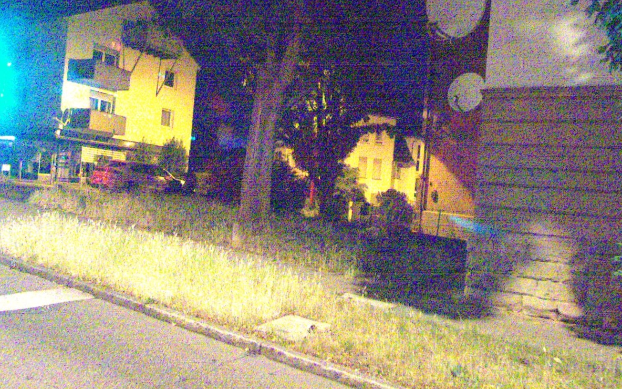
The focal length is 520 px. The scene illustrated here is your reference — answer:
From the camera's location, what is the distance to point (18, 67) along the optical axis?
101 ft

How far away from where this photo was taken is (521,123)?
7180 mm

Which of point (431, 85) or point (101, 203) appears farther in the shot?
point (431, 85)

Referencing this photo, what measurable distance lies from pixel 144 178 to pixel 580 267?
61.6ft

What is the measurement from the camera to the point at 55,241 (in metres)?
7.01

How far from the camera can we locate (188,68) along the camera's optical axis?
122 feet

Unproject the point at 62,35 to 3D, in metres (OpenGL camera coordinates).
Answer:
(-14.14, 8.68, -28.76)

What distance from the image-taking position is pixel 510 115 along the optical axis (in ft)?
23.7

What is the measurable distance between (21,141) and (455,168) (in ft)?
82.8

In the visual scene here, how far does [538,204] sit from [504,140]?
3.10ft

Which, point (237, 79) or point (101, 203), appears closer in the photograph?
point (101, 203)

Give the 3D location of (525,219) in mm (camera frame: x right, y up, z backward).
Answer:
(2878, -318, -7118)

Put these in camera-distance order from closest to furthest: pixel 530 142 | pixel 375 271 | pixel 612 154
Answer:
pixel 612 154 → pixel 530 142 → pixel 375 271

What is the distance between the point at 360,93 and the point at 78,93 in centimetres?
1779

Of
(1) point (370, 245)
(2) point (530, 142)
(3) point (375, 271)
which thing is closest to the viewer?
(2) point (530, 142)

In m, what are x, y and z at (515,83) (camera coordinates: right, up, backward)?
(2.82, 1.48, -7.25)

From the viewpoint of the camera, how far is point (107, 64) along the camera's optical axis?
29.5m

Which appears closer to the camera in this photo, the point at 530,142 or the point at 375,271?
the point at 530,142

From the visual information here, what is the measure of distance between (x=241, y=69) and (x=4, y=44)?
61.8 ft

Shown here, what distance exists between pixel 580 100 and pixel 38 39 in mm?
31217

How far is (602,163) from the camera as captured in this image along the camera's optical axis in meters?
6.69

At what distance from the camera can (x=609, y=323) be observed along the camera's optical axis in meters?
6.55

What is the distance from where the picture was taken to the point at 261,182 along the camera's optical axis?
12041 millimetres
